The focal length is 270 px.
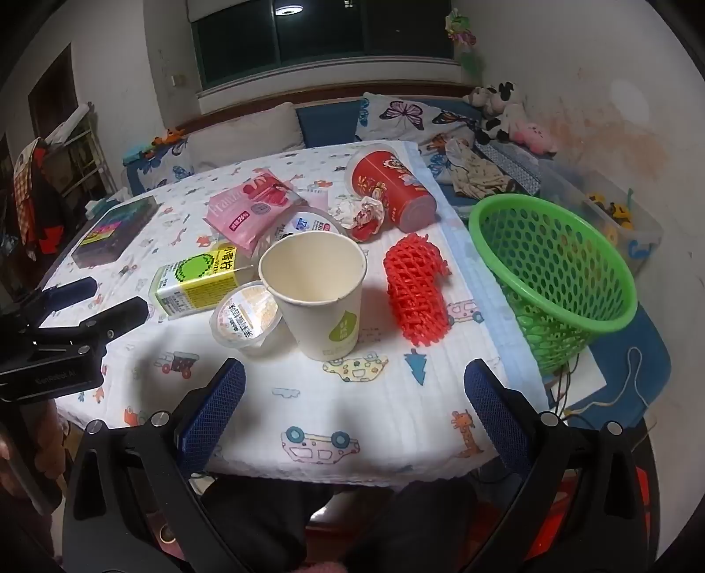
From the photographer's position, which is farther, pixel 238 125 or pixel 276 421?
pixel 238 125

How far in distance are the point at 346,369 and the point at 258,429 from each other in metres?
0.085

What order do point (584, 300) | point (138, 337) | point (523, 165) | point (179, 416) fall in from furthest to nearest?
point (523, 165)
point (584, 300)
point (138, 337)
point (179, 416)

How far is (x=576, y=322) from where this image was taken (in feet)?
0.638

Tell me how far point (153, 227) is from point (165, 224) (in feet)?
0.141

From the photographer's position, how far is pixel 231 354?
0.224 metres

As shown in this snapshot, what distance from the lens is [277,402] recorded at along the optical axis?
0.624 feet

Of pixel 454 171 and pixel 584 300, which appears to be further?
pixel 454 171

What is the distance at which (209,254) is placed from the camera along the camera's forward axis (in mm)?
266

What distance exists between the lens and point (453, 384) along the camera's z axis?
0.620 ft

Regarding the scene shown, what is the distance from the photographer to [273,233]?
24.9 centimetres

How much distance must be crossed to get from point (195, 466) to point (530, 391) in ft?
0.726

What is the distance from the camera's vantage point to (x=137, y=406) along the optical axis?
7.16 inches

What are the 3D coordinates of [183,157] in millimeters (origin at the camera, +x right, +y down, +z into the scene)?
(-919, -683, 1136)

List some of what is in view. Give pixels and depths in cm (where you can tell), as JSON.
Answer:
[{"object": "snack packet", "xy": [251, 205], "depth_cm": 23.6}, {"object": "paper cup", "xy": [315, 293]}, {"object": "table", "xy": [388, 423], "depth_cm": 17.3}, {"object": "small lidded tub", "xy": [247, 318], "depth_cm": 21.5}, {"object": "crumpled wrapper", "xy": [361, 214], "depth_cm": 29.0}, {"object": "sealed yogurt cup", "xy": [309, 223], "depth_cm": 27.2}]

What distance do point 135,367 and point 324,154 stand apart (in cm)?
58.1

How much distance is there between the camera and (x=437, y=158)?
1095 mm

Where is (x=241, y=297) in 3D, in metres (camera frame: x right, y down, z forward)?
(-0.099, 0.011, 0.225)
